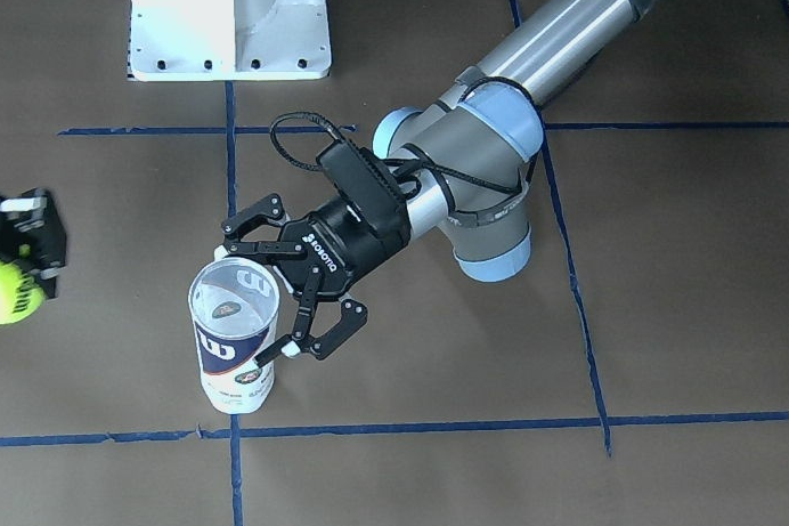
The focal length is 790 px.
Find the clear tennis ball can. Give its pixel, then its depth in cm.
(235, 301), 75.6 cm
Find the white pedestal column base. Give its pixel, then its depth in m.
(243, 1), 0.991 m
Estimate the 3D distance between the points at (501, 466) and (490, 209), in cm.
28.2
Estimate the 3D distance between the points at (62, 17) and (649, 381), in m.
0.876
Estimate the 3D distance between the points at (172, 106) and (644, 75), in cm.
63.6
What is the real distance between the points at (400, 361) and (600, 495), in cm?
25.1
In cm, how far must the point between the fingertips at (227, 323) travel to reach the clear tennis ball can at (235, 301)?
6.8
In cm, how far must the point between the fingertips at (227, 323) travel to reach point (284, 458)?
19.6
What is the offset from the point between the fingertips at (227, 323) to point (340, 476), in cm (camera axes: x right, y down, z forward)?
10.8, 15.7, 13.2
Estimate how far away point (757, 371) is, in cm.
89.0
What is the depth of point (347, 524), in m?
0.800
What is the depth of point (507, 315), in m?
0.910
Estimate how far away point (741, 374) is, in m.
0.888
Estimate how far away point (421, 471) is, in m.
0.827
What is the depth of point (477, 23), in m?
1.090
